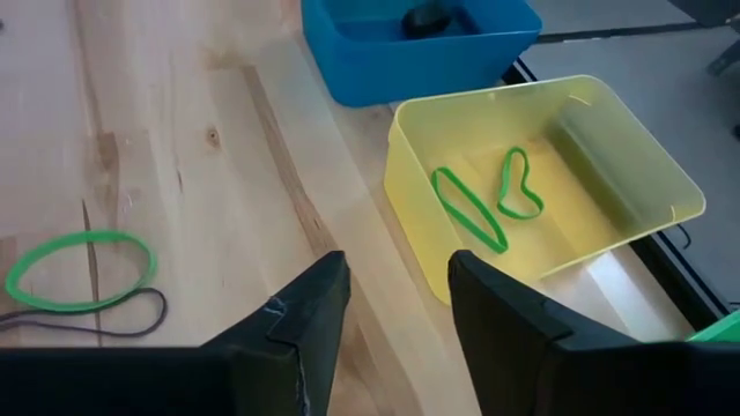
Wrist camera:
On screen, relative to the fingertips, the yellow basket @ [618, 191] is higher.
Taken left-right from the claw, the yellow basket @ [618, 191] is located 18 cm right.
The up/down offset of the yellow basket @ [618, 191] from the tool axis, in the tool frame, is 4 cm down.
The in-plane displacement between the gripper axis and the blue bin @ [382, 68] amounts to 0 cm left and 5 cm up.
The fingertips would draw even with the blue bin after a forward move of 20 cm.
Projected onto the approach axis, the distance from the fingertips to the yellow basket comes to 18 cm.
